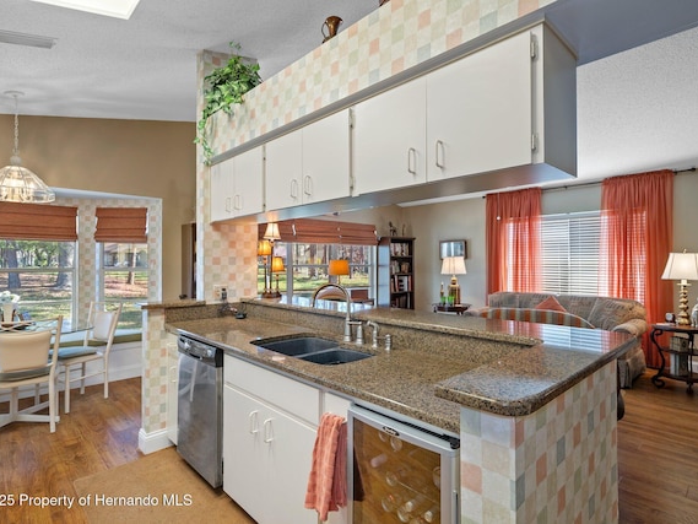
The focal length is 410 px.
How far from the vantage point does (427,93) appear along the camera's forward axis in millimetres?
1706

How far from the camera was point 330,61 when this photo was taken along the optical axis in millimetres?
2155

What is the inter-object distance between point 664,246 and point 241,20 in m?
5.51

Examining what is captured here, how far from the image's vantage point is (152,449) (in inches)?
119

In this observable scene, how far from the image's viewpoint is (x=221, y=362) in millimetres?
2347

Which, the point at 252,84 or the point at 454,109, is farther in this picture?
the point at 252,84

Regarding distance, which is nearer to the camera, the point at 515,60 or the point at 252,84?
the point at 515,60

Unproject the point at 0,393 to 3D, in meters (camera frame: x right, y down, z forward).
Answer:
(-3.37, 1.27, 4.05)

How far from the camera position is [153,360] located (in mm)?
3102

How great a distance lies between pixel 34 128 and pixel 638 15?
17.6 feet

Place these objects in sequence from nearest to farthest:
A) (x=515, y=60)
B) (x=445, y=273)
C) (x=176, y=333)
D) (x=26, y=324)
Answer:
(x=515, y=60) < (x=176, y=333) < (x=26, y=324) < (x=445, y=273)

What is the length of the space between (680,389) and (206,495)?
481 centimetres

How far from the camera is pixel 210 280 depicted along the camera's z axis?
135 inches

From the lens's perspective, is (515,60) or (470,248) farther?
(470,248)

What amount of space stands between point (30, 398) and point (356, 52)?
184 inches

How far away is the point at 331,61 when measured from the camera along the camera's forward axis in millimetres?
2147

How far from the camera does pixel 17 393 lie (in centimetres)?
383

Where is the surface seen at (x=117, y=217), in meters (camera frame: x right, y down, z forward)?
(-2.96, -0.57, 5.31)

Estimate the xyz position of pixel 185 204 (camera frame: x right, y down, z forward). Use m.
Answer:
(-2.10, -0.75, 5.33)

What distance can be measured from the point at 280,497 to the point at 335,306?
1.31m

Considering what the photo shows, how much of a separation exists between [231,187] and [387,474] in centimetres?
243

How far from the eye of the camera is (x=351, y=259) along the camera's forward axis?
745 cm

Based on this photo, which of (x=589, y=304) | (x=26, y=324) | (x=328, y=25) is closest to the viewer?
(x=328, y=25)
